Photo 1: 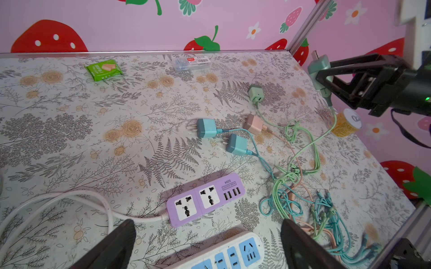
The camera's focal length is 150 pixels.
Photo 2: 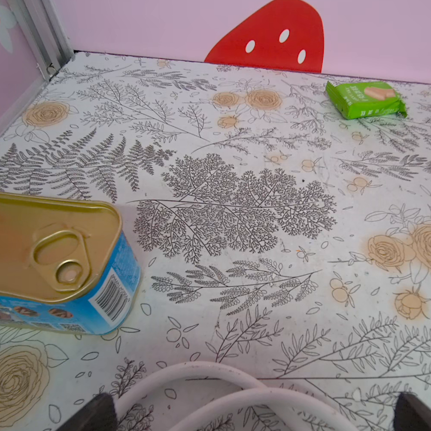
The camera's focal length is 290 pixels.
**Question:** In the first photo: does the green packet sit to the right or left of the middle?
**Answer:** left

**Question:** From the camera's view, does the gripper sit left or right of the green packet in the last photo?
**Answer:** left

